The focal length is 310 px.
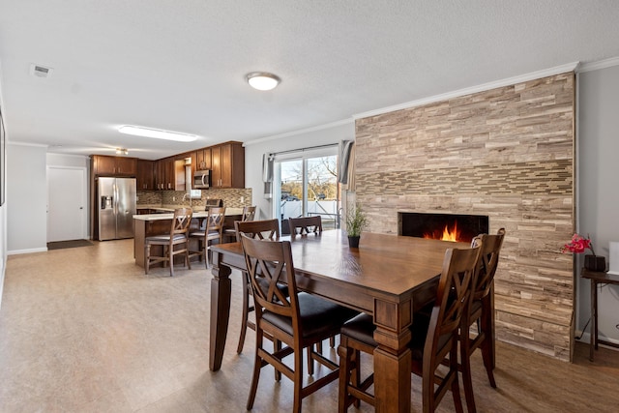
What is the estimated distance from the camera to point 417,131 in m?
3.45

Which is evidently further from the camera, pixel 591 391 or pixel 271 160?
pixel 271 160

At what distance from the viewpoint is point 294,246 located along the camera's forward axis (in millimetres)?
2152

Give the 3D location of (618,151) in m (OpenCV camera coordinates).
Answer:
(2.45, -0.44, 2.43)

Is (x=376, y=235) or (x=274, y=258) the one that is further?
(x=376, y=235)

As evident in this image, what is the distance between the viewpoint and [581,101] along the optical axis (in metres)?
2.56

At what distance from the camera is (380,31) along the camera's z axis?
2014mm

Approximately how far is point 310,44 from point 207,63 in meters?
0.90

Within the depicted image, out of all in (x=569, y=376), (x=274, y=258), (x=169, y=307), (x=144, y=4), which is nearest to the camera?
(x=274, y=258)

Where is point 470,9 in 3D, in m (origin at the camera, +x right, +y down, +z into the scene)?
(0.93, -1.14, 1.77)

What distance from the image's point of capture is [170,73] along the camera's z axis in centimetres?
271

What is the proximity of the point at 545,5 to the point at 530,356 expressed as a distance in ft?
8.12

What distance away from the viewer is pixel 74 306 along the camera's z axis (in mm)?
3260

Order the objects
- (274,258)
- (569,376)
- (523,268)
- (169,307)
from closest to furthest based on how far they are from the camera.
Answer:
(274,258)
(569,376)
(523,268)
(169,307)

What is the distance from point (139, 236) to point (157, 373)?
3.41 m

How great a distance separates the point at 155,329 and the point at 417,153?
318cm

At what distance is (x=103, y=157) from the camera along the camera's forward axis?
25.9 feet

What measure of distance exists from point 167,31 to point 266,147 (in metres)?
3.76

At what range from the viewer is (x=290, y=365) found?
2172mm

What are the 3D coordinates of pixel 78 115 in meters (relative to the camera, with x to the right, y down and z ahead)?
(-3.05, -1.20, 4.05)

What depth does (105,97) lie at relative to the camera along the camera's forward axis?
3.32 m

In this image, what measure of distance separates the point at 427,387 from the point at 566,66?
2717 mm

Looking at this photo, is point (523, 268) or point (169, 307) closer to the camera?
point (523, 268)
